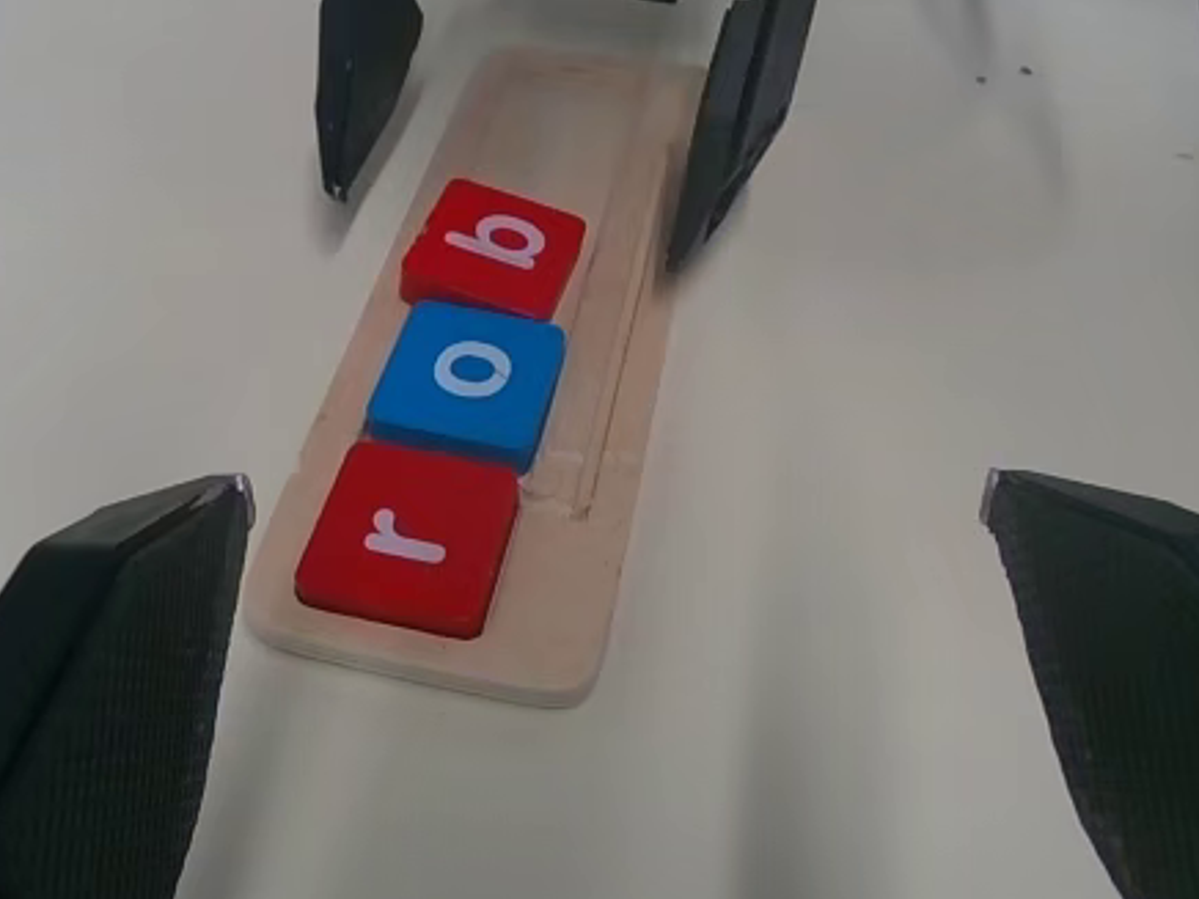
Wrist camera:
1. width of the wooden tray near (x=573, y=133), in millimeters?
59 mm.
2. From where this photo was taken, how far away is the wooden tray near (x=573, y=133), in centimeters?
25.3 cm.
